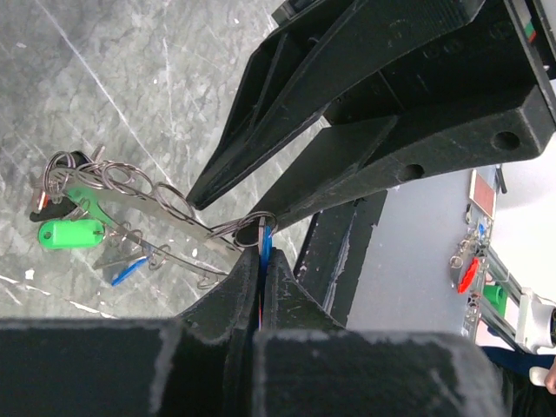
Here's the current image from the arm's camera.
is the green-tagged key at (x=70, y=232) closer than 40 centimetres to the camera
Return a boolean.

True

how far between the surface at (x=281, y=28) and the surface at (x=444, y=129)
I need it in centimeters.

About 7.7 centimetres, straight-line.

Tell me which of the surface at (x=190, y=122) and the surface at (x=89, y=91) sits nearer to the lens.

That would be the surface at (x=89, y=91).

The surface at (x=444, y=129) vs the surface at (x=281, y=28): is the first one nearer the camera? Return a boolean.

True

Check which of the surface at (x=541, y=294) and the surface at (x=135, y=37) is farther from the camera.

The surface at (x=541, y=294) sits farther back.

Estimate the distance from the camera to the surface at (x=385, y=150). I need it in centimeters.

I'd estimate 13.6 centimetres.

